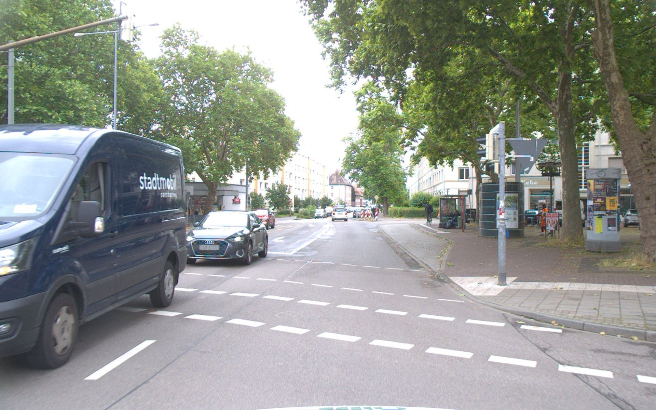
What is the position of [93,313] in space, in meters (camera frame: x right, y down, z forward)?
(-2.57, 1.13, 5.89)

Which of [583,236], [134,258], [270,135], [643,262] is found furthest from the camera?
[270,135]

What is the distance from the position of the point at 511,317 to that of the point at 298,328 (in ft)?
11.5

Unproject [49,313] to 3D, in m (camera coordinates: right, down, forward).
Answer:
(-2.50, 0.94, 4.87)

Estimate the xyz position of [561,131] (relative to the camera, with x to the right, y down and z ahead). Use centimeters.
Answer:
(959, -281, 2323)

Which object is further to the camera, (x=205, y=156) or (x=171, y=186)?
(x=205, y=156)

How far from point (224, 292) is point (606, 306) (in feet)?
21.8

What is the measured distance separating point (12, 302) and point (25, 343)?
15.1 inches

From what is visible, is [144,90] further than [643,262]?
Yes

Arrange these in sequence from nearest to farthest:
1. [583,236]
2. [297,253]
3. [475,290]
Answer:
1. [475,290]
2. [297,253]
3. [583,236]

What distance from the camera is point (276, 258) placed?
1775 cm

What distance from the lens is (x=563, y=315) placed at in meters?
8.35

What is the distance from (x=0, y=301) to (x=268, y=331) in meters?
3.45

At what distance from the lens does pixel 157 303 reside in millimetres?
8312

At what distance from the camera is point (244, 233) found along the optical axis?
15.0 m

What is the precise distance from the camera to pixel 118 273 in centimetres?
648

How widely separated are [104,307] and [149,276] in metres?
1.50

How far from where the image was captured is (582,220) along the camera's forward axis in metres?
22.7

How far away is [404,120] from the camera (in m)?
36.8

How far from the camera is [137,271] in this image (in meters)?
7.02

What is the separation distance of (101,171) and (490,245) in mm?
20199

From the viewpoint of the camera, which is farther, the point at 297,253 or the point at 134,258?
the point at 297,253

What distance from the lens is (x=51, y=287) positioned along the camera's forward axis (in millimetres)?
4981
